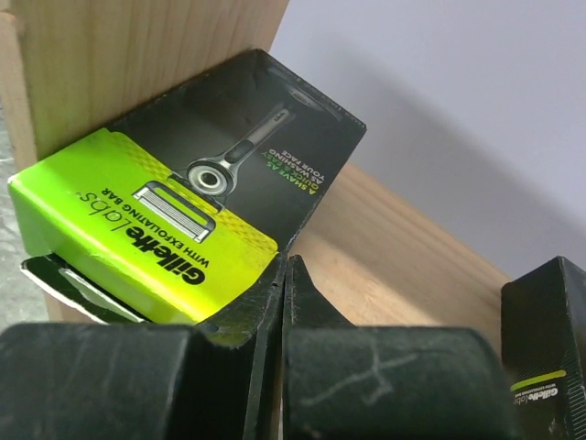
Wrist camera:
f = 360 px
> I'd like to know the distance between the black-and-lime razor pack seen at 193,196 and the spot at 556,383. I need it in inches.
Best guess: 8.8 inches.
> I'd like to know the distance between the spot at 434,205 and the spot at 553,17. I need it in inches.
Best guess: 9.6 inches.
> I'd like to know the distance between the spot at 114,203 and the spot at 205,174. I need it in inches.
Best guess: 1.7 inches.
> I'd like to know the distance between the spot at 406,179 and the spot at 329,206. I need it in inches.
Best guess: 10.0 inches.
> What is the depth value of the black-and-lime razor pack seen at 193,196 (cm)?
15.8 centimetres.
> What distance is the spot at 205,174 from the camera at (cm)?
16.9 centimetres.
